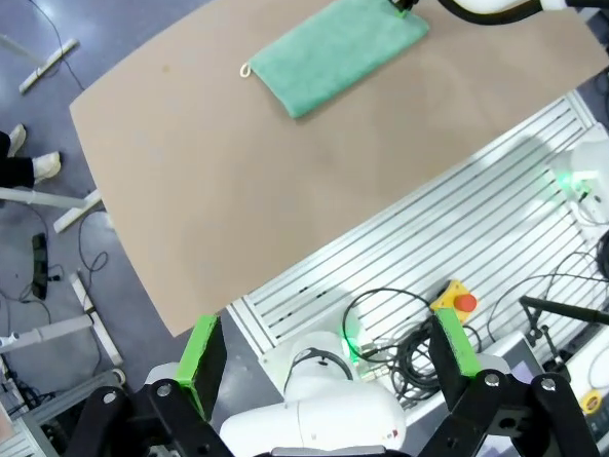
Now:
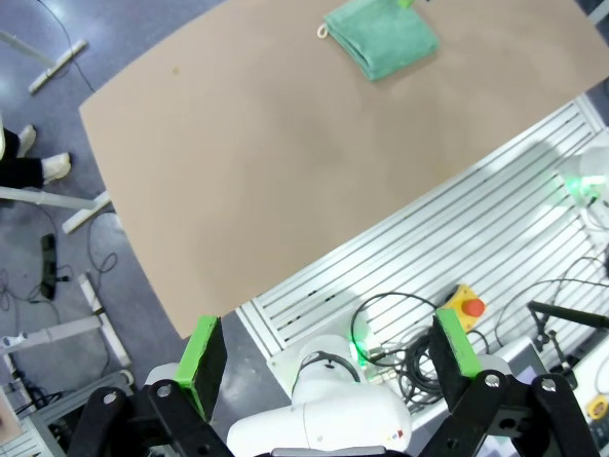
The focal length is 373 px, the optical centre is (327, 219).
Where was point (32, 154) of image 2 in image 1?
[22, 153]
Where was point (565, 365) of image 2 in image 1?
[558, 359]
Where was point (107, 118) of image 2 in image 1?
[97, 115]
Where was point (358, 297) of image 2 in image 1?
[350, 293]
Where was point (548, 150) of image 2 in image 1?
[540, 145]
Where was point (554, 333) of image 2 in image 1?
[546, 328]
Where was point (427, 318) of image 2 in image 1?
[419, 314]
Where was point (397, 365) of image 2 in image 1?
[390, 361]
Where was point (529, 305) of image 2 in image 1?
[521, 300]
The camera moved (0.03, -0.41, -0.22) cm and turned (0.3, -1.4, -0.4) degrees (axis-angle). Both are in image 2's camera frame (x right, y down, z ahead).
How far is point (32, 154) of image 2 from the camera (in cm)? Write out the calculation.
In image 1: (22, 153)
Lens distortion: too large to triangulate
Depth ≈ 169.7 cm
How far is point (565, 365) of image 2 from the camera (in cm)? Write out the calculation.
In image 1: (558, 359)
Lens distortion: too large to triangulate
Depth ≈ 71.9 cm
